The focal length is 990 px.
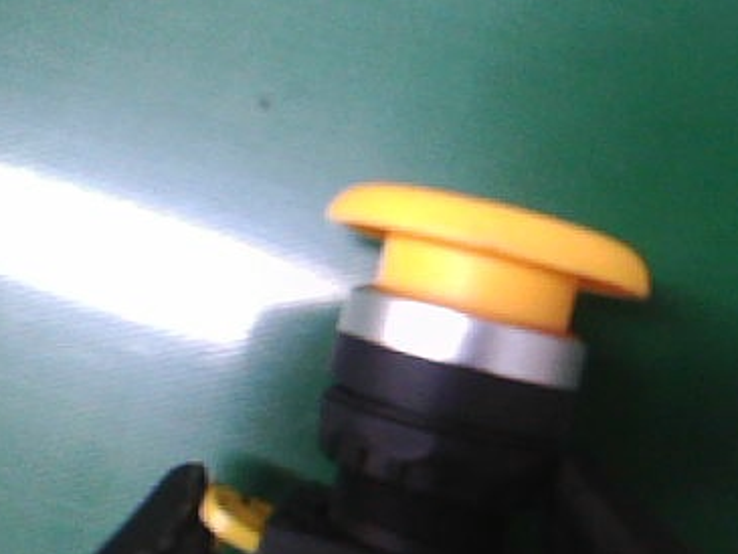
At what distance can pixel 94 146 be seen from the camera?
0.145m

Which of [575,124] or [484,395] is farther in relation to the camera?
[575,124]

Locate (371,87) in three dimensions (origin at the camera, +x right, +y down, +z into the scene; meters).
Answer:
(0.000, -0.028, 0.145)

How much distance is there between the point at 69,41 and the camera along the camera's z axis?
0.479 feet

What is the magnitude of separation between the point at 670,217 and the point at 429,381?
2.19 inches

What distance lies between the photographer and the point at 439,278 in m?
0.111

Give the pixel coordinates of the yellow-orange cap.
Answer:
(486, 259)

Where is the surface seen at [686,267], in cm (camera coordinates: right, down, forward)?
(4.5, -0.1, 14.2)

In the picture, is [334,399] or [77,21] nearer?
[334,399]

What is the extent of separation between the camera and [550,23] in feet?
0.475

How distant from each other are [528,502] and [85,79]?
0.286 ft

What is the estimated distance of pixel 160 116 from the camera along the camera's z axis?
0.145 metres

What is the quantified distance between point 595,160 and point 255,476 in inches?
2.61

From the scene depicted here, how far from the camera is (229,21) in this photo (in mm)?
146

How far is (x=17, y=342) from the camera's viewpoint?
0.470 ft

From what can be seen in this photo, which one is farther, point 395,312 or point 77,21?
point 77,21

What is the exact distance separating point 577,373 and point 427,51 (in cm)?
5.6

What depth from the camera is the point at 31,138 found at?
0.476 feet
